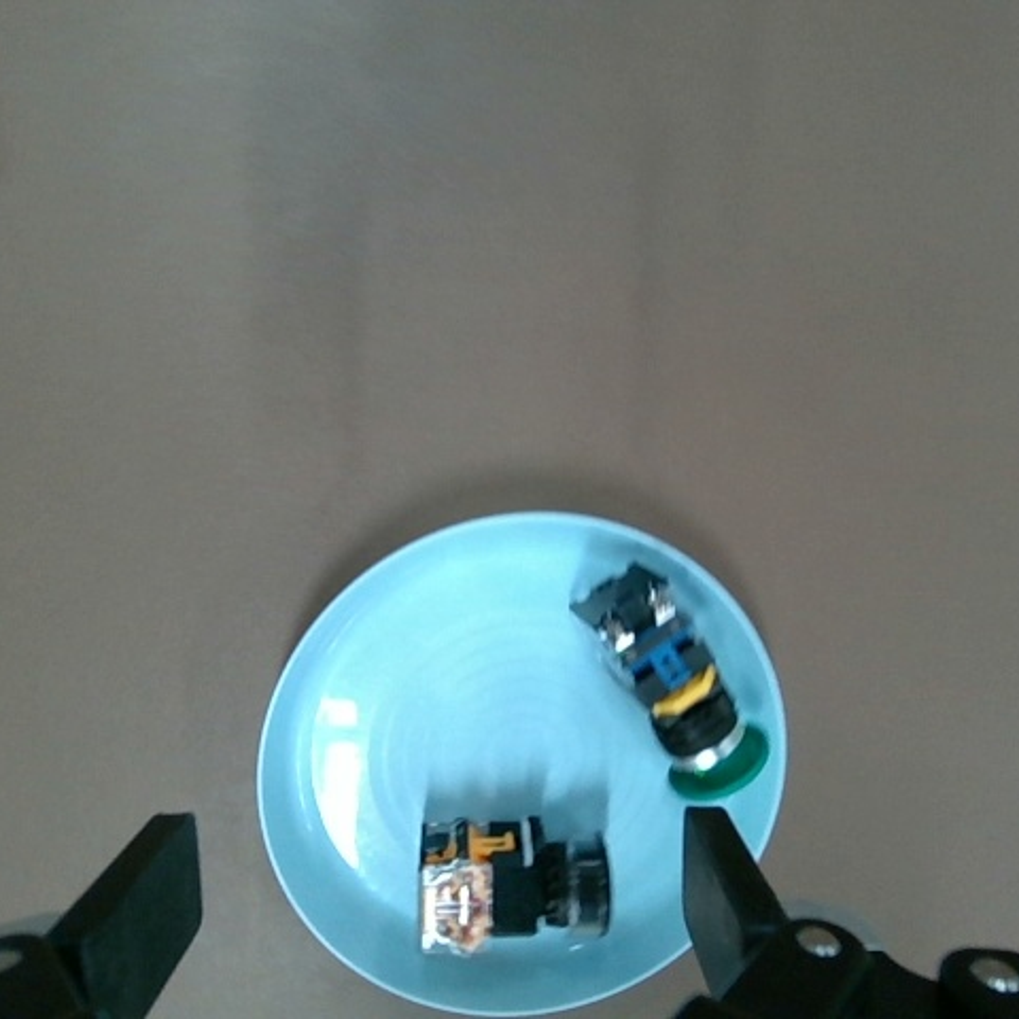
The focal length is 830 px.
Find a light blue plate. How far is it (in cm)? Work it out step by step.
Position in the image: (451, 691)
Opposite edges: (260, 764), (784, 764)
Apparent size = 784 - 260 = 524 px
Actual size ≈ 18.3 cm
Distance = focal length · actual size / apparent size = 830 · 18.3 / 524 = 29.0 cm
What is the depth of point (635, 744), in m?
0.305
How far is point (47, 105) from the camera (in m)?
0.251
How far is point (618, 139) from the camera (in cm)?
27.3
